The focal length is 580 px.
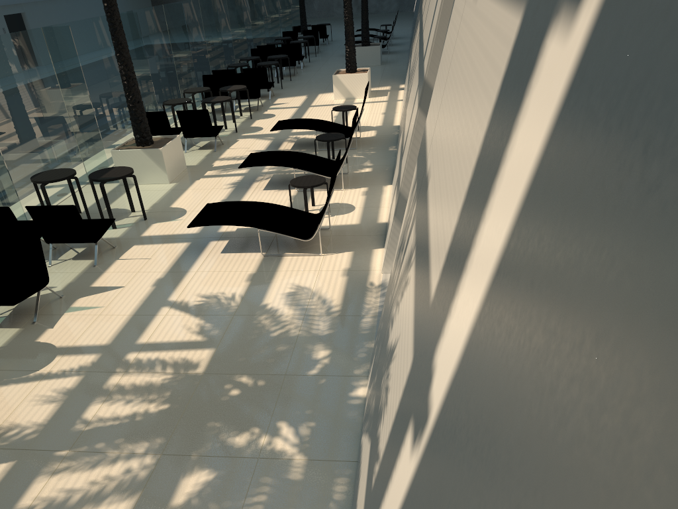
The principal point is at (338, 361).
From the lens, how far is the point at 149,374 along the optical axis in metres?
5.73

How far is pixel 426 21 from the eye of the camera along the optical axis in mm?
8937

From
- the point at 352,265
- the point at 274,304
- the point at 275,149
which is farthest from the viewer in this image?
the point at 275,149

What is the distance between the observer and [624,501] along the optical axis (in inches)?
20.5

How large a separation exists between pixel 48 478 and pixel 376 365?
9.09 ft

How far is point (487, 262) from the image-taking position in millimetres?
1276

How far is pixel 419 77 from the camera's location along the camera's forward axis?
7193 millimetres

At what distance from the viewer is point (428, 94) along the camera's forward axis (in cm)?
599

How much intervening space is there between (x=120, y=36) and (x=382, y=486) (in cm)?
1048

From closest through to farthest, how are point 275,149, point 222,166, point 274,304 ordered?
1. point 274,304
2. point 222,166
3. point 275,149

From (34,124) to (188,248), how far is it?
400 cm

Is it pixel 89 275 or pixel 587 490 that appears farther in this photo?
pixel 89 275

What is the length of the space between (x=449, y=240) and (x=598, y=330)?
52.6 inches

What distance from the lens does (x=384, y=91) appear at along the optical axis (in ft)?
56.4

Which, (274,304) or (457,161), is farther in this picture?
(274,304)

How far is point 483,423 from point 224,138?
13997 millimetres

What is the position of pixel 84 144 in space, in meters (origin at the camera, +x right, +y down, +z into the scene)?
(-4.80, -4.10, 10.88)

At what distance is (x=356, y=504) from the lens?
3.76 metres

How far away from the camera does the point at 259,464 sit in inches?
181

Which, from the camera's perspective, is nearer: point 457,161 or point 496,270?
point 496,270

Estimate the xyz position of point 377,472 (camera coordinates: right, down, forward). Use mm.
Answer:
(187, 539, 2828)

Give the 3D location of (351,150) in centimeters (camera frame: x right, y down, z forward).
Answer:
(27, -442, 1205)

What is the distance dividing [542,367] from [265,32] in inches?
983
